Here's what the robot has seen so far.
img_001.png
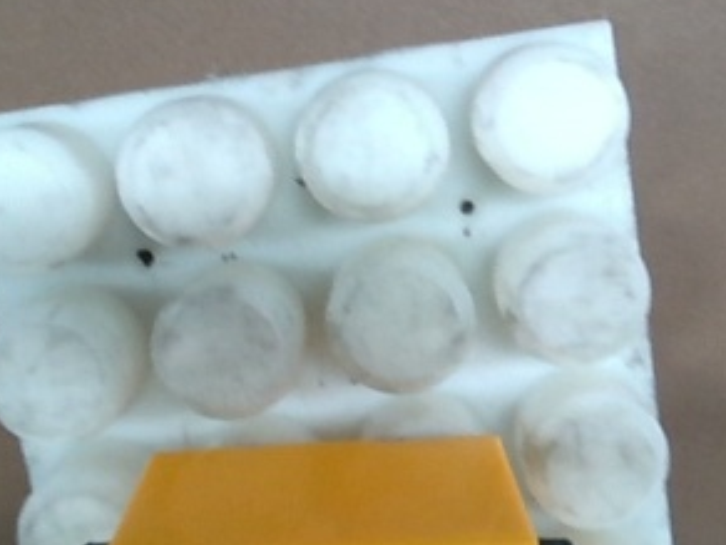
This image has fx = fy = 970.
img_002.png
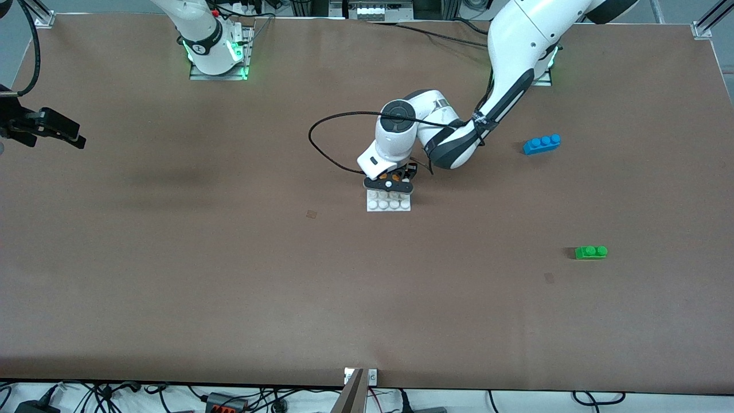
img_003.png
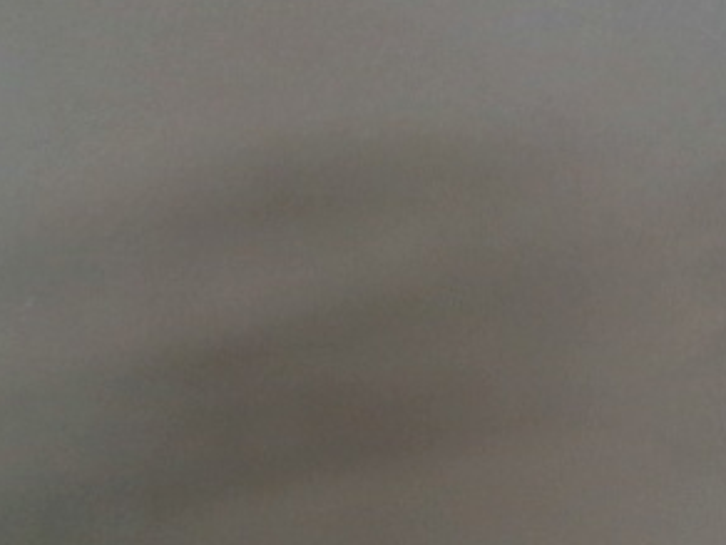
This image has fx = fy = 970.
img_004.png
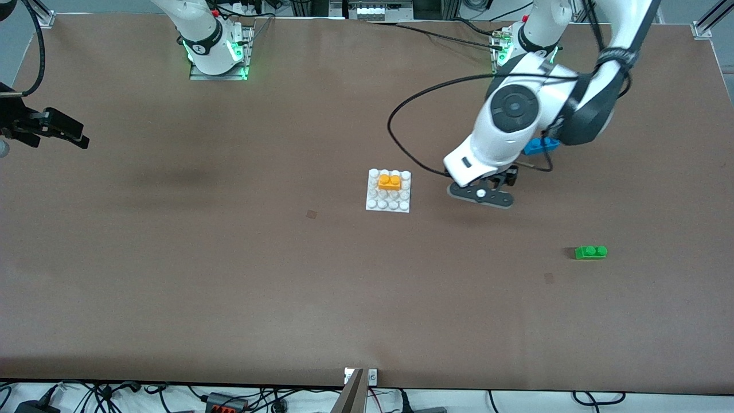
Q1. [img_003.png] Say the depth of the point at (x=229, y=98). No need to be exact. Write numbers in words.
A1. fifteen inches

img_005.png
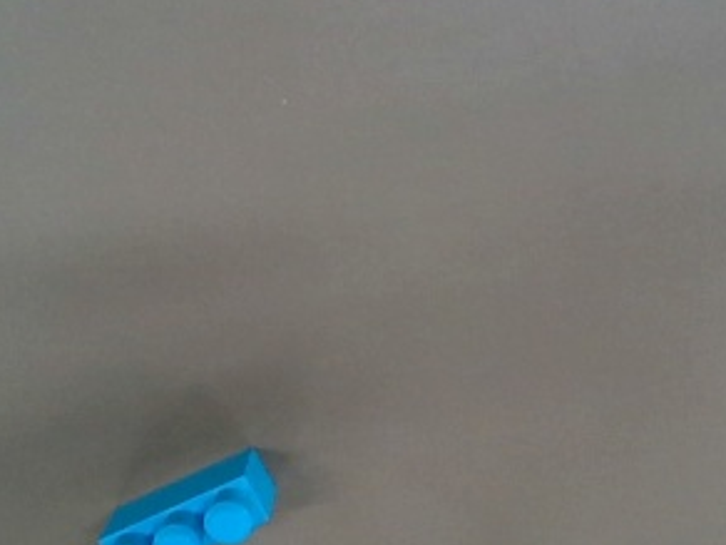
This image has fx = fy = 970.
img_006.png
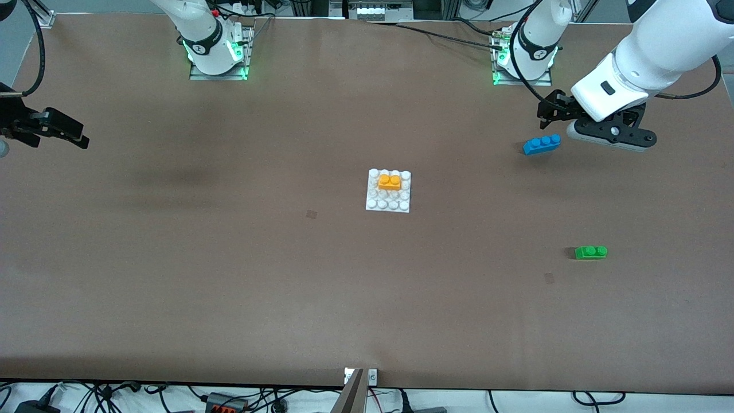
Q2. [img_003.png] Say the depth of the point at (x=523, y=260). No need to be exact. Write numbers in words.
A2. fifteen inches

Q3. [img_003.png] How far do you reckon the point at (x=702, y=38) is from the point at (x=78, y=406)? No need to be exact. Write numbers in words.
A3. twelve inches

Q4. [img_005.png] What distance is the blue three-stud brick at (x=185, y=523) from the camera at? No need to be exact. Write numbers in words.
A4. twenty-one inches

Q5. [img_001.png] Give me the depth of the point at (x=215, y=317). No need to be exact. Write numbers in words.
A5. seven inches

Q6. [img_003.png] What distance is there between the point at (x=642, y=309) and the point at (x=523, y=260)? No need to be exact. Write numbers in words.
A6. two inches

